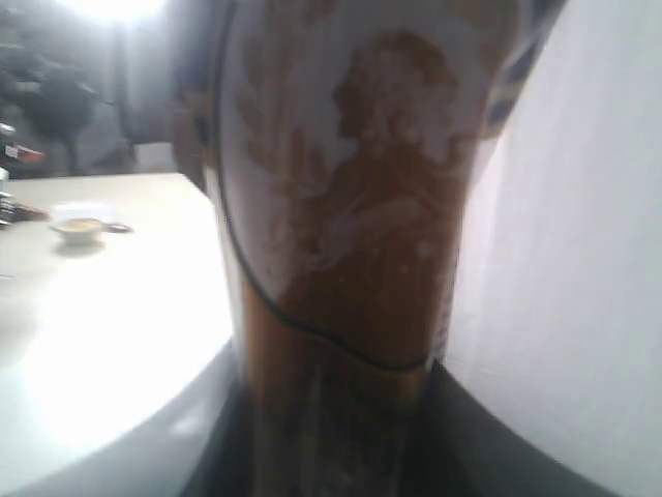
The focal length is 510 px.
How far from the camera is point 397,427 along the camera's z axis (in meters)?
0.09

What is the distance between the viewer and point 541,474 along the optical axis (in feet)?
0.22

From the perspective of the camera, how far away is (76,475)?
0.06 m

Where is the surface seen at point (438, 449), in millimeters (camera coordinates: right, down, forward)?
(19, 35, 86)

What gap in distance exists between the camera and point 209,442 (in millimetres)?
76

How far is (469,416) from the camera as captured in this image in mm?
83

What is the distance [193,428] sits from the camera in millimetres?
76

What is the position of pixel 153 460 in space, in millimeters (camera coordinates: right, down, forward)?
(-22, 28, 67)

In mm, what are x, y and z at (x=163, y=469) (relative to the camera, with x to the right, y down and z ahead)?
(-20, 28, 64)

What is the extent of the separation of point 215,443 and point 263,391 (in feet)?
0.04

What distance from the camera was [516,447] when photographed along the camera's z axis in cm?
7.5

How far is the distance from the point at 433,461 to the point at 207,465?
3.8cm

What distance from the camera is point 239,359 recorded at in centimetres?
9.5

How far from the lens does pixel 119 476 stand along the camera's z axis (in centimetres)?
6.2
